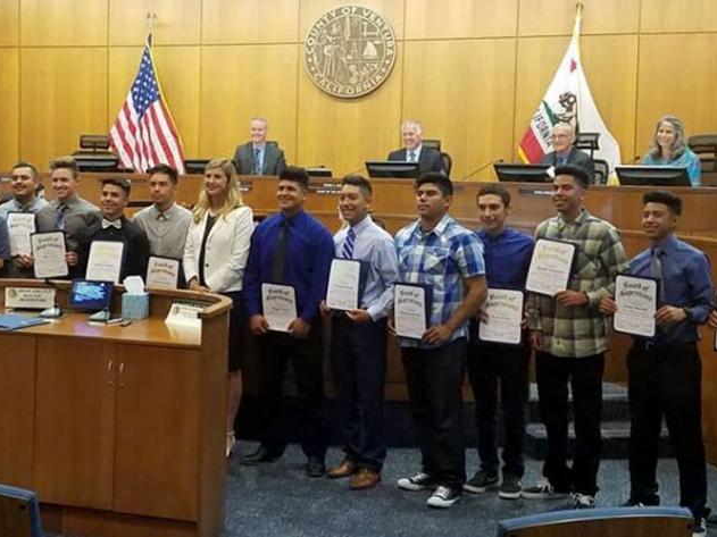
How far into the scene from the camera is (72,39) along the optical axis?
1163 centimetres

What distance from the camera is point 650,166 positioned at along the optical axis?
7.29m

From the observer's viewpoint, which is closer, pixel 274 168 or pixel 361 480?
pixel 361 480

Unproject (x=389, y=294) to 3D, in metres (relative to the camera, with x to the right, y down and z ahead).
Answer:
(0.15, 0.13, 4.81)

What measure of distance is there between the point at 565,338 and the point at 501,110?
6.53 m

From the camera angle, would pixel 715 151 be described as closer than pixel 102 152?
Yes

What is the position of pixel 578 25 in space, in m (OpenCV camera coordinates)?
(2.23, -2.47, 10.32)

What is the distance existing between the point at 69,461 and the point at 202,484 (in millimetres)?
569

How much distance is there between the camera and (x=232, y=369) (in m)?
5.09

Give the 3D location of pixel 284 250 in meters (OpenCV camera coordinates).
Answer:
(-0.37, -0.09, 4.97)

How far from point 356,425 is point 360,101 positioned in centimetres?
648

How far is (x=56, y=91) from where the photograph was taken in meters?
11.7

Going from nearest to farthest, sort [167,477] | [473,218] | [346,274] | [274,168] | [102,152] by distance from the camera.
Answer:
1. [167,477]
2. [346,274]
3. [473,218]
4. [274,168]
5. [102,152]

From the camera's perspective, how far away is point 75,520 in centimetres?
403

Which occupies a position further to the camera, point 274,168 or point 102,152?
point 102,152

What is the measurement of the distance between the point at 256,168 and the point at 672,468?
4849 millimetres

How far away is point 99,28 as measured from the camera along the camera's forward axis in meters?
11.5

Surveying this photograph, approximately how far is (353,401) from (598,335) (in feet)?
4.13

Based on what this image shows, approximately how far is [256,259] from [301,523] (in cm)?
140

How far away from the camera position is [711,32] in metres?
10.1

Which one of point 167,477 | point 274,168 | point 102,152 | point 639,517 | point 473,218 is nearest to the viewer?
point 639,517

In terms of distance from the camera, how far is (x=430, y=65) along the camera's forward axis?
35.4ft

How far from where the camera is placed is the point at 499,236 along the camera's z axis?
15.7 feet
